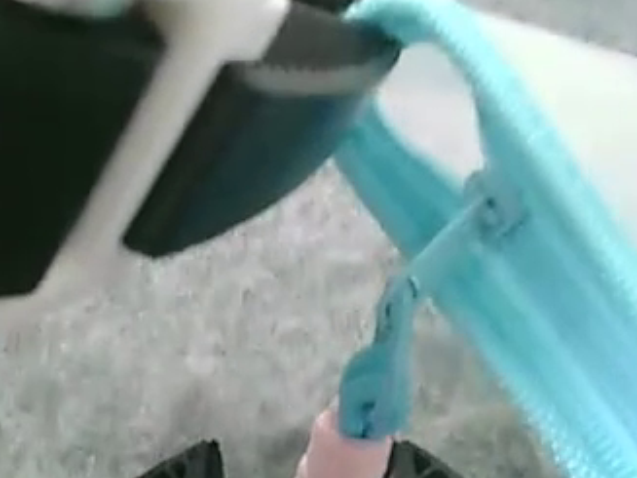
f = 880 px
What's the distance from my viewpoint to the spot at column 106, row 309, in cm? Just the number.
24.2
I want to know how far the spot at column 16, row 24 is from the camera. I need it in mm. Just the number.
67
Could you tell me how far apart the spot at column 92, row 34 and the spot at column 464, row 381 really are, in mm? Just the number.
193
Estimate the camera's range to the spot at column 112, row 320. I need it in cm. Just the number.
24.0
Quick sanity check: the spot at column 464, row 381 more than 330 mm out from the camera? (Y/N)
N.
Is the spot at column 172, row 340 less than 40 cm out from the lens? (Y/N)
Y.
